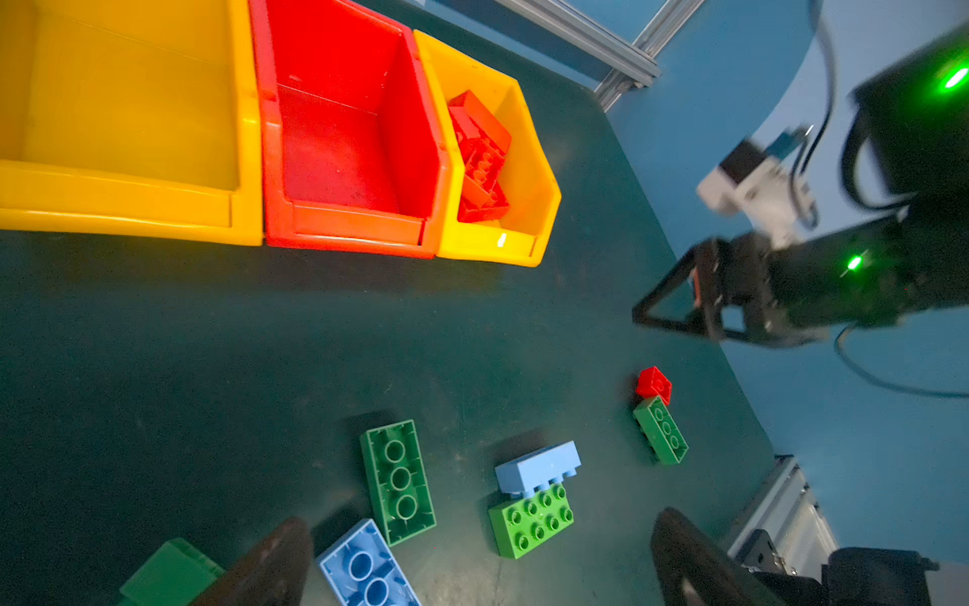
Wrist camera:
Q1. To push the green lego at (651, 413) toward the green brick at (391, 449), should I put my hand on the right or left side of the green lego at (651, 413), as seen from the camera?
A1. Right.

Q2. To hold on to the green lego at (651, 413) with a single half-width crop, which side should I cut away, left or right?
A2. Left.

Q3. Using a heat-style depth colormap where near is light and far is dark, would the green brick at (391, 449) or the green lego at (651, 413) be the darker patch? Answer the green brick at (391, 449) or the green lego at (651, 413).
A3. The green lego.

Q4. A robot must reject the incorrect claim about distance to the camera. Which does it reject: the green brick at (391, 449) is nearer or the green lego at (651, 413) is nearer?
A4. The green lego is nearer.

